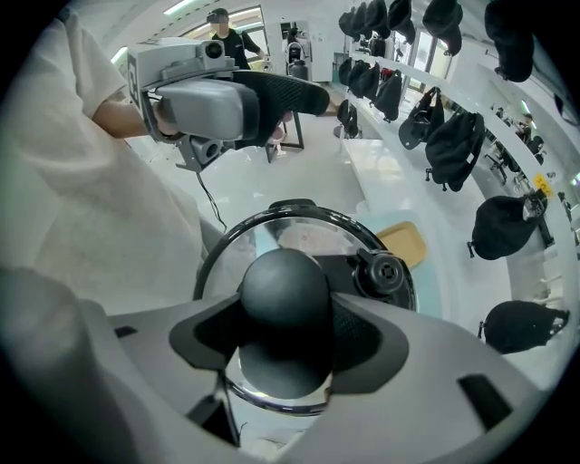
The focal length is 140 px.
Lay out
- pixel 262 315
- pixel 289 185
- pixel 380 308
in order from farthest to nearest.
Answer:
pixel 289 185
pixel 262 315
pixel 380 308

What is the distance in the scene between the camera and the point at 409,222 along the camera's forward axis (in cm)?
32.9

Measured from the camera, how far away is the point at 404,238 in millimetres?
330

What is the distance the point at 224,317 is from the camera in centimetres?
7.4

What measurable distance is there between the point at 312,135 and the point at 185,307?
215.6 cm

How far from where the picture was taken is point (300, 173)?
1.404 metres

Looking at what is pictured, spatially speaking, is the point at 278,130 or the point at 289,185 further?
the point at 289,185

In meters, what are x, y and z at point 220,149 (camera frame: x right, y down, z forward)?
(-0.085, -0.097, 0.147)

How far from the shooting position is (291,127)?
1.770 m

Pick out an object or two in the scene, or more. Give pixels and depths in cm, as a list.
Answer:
- round black knob (282,289): 9.1 cm
- black valve (382,271): 10.6 cm

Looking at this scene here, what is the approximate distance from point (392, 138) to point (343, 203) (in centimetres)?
71.5

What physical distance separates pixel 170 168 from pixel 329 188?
270.9cm

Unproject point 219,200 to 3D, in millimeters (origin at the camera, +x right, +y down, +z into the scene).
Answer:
(-765, -299, 1409)

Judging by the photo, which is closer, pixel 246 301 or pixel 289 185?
pixel 246 301

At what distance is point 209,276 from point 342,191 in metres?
1.332

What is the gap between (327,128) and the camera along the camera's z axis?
5.785ft

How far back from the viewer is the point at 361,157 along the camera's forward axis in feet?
3.689

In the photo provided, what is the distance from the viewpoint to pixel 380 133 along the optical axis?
61.0 cm
